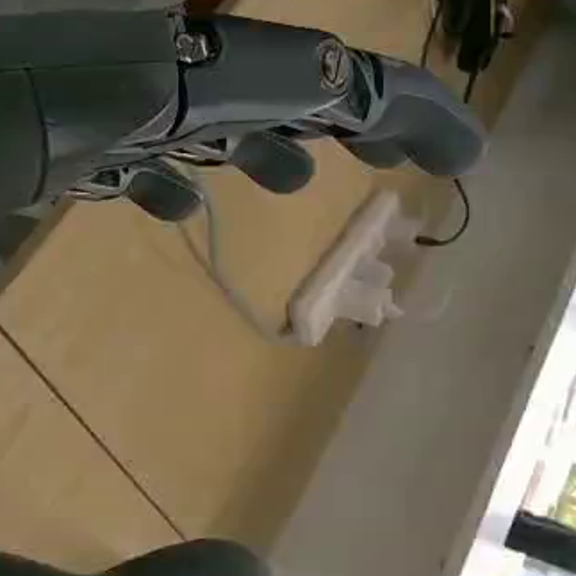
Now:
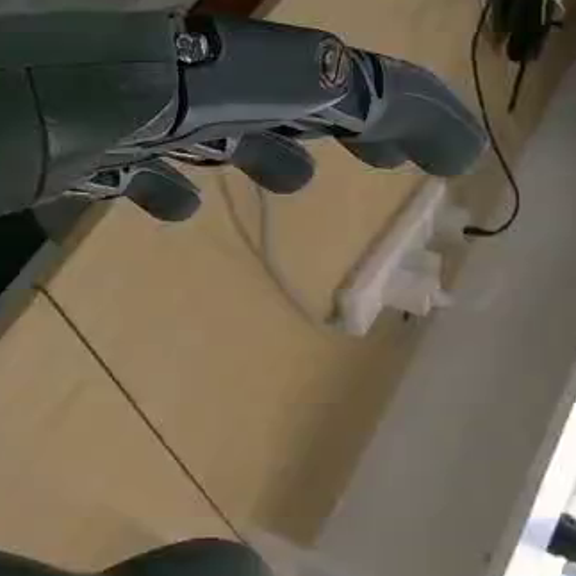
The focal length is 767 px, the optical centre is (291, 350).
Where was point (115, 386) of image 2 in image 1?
[63, 405]
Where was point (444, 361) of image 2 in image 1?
[399, 368]
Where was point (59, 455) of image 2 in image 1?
[7, 477]
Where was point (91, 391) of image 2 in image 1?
[39, 411]
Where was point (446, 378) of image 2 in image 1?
[401, 386]
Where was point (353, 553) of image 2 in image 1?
[310, 562]
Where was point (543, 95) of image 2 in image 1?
[493, 103]
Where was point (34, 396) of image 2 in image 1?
out of view
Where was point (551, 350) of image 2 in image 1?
[503, 357]
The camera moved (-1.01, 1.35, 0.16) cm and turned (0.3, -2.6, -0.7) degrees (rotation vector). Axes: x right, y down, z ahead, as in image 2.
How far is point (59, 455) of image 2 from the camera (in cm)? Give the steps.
In image 1: (7, 477)
Lens distortion: small
Without the rotation = (7, 477) rotated by (-0.3, 2.6, 0.7) degrees = (44, 476)
Parallax in y = 476 − 455 = 21 px
Pixels from centre = 476 − 350 = 126 px
Depth = (focal length × move down − pixels from centre × move ahead) / parallax = (767 × 1.35 − 126 × 0.16) / 21 = (1035.45 − 20.16) / 21 = 1015.29 / 21 = 48.3 cm
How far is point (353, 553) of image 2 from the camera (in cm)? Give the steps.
In image 1: (310, 562)
Lens distortion: small
Without the rotation = (310, 562) rotated by (-0.3, 2.6, 0.7) degrees = (342, 567)
Parallax in y = 567 − 553 = 14 px
Pixels from centre = 567 − 350 = 217 px
Depth = (focal length × move down − pixels from centre × move ahead) / parallax = (767 × 1.35 − 217 × 0.16) / 14 = (1035.45 − 34.72) / 14 = 1000.73 / 14 = 71.5 cm
